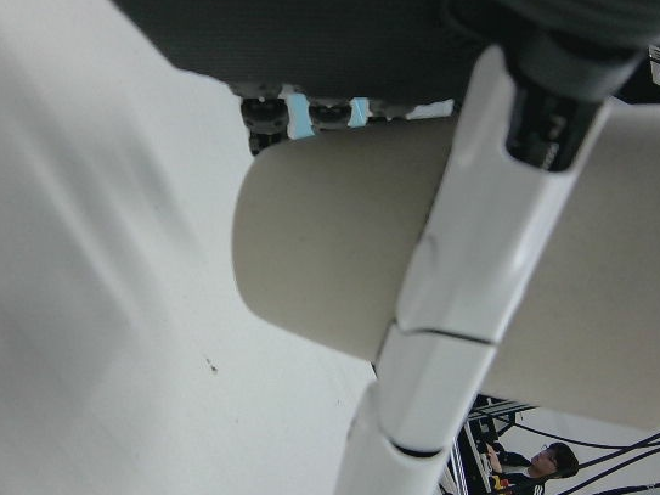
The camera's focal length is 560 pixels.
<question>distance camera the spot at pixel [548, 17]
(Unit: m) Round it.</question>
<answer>0.06 metres</answer>
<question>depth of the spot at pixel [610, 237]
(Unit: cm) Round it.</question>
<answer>9 centimetres</answer>
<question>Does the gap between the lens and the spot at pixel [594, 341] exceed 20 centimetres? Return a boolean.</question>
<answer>false</answer>
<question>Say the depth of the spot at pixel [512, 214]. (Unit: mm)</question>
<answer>75 millimetres</answer>
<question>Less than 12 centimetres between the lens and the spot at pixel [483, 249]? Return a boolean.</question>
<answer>true</answer>
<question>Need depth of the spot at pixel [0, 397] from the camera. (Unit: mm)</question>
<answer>171 millimetres</answer>
